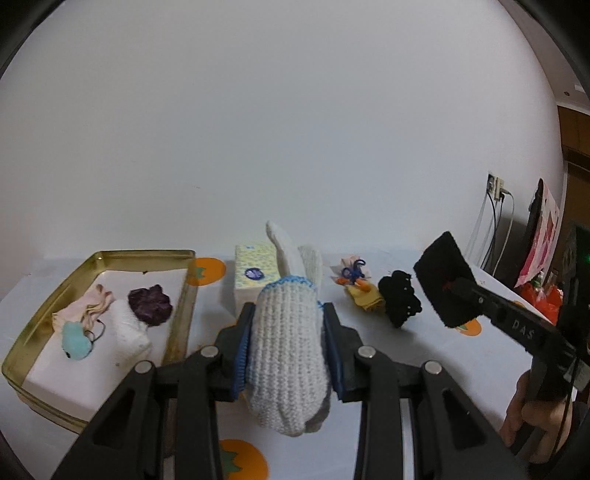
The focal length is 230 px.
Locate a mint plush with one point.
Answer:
(75, 339)

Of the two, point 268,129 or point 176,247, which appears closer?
point 268,129

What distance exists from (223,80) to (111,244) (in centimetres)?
38.4

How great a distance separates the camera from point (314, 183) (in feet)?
1.378

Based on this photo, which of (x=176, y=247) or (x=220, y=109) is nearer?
(x=220, y=109)

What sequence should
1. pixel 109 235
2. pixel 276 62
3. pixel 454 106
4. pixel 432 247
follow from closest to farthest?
pixel 432 247 → pixel 276 62 → pixel 109 235 → pixel 454 106

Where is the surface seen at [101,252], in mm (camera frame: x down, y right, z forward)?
(0, -322, 290)

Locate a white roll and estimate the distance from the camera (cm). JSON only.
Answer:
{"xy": [129, 329], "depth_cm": 17.8}

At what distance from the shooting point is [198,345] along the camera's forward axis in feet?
0.733

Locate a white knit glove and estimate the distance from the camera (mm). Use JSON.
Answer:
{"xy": [285, 350], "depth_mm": 79}

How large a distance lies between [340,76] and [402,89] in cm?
16.0

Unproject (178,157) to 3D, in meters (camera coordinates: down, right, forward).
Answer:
(-0.166, -0.193, 0.337)

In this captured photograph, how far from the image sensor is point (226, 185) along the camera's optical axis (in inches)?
15.04

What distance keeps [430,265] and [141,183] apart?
1.518 feet

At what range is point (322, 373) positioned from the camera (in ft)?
0.251

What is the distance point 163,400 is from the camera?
0.061 metres

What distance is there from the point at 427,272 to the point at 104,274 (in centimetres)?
48.0

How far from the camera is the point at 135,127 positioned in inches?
11.29

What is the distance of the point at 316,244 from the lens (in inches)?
18.83

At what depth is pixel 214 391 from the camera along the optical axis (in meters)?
0.065

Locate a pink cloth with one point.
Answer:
(86, 308)

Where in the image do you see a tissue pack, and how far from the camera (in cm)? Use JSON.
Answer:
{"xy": [254, 275], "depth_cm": 27.6}

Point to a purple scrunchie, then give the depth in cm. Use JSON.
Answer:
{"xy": [150, 304], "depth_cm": 21.9}
